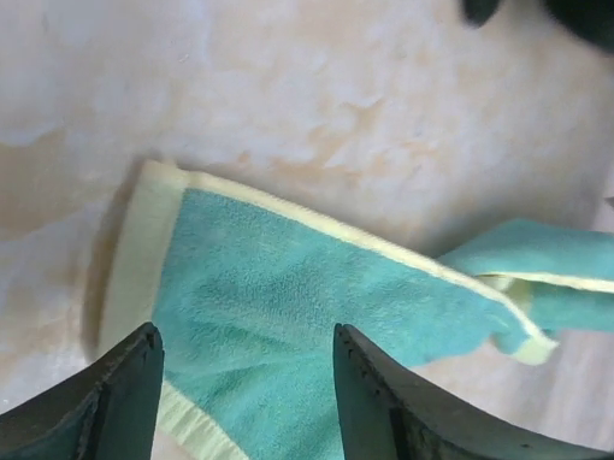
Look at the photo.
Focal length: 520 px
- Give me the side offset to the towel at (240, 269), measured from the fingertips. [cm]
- 0.3 centimeters left
